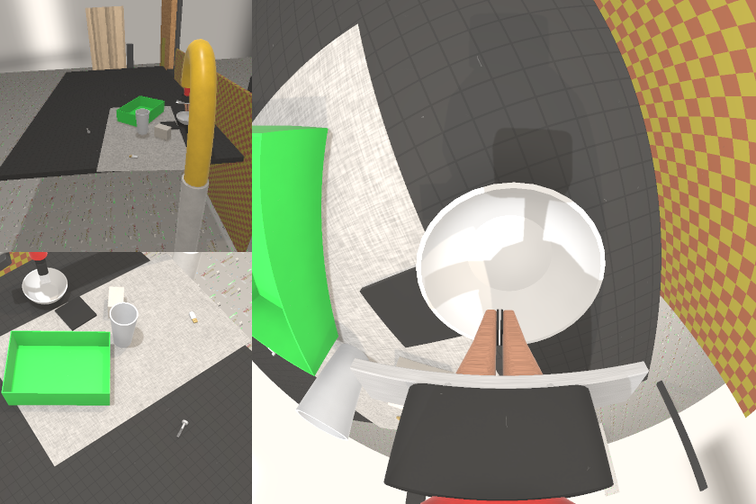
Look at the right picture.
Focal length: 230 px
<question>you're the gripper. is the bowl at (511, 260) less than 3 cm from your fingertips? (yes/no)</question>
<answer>no</answer>
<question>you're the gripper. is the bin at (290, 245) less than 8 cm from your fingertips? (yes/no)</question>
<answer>no</answer>
